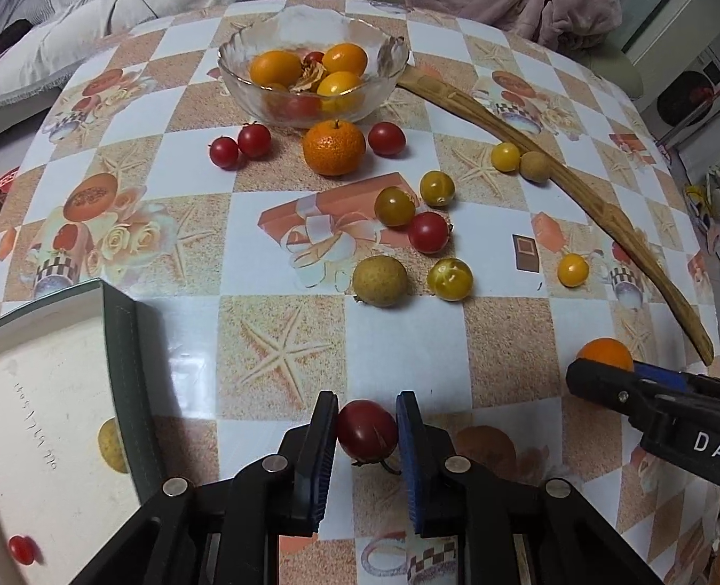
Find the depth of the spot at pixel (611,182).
About 24.8 centimeters from the camera.
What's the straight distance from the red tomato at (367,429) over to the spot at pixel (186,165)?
They're about 19.4 centimeters apart.
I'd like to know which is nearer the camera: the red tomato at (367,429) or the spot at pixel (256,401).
I'd say the red tomato at (367,429).
